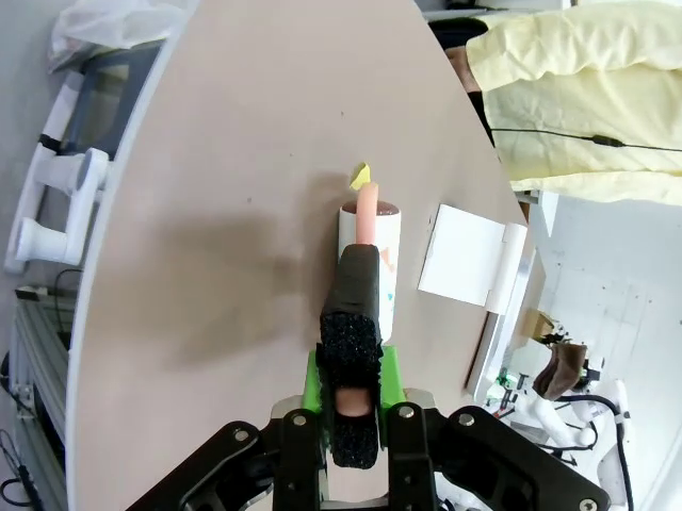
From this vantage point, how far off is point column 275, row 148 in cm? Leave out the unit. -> 21.2
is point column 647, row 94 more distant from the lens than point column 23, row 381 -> No
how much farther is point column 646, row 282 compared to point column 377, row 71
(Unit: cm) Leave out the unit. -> 297.9
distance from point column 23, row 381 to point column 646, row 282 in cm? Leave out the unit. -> 471.0
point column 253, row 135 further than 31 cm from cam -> No
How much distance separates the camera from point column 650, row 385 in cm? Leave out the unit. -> 302.3
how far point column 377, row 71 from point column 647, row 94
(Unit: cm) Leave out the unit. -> 54.4
